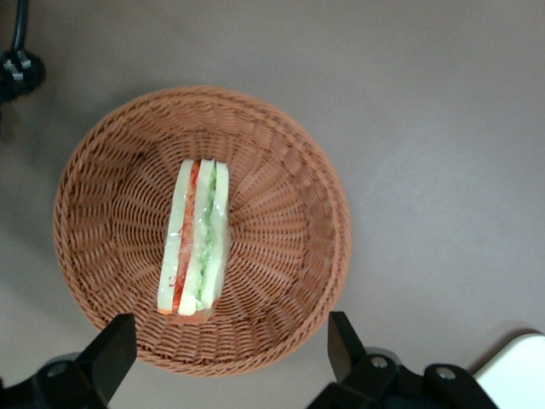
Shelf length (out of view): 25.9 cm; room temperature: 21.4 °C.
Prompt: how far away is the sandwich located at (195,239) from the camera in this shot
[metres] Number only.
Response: 0.285

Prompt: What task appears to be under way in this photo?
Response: The gripper appears to be either picking up a sandwich from a basket or placing it there.

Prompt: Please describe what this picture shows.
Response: The picture shows a wrapped sandwich lying in a round woven basket on a plain grey surface, with black gripper fingers at the lower edge and a white object partly visible at the lower right.

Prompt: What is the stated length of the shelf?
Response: The stated length of the shelf is 25.9 cm.

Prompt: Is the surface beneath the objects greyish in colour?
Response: Yes, it is greyish.

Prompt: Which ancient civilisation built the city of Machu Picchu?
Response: Machu Picchu was built by the Inca civilisation.

